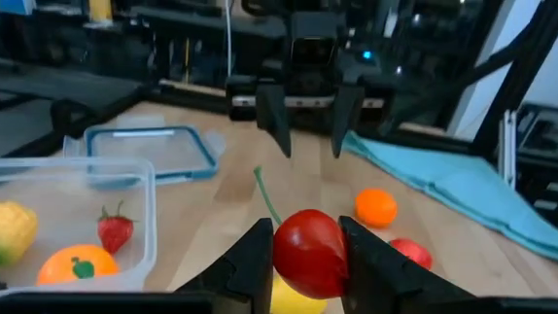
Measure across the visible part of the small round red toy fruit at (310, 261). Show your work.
True size ≈ 2.6 cm
Edges: (310, 209), (310, 296)
Apparent size = 296 − 209 = 87 px
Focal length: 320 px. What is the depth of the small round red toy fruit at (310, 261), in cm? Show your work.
Depth = focal length × true size / apparent size = 320 × 2.6 / 87 = 9.6 cm
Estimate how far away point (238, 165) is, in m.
0.489
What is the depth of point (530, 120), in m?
3.024
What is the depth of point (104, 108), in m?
0.561
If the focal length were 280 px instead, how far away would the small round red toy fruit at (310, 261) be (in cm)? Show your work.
Depth = focal length × true size / apparent size = 280 × 2.6 / 87 = 8.4 cm
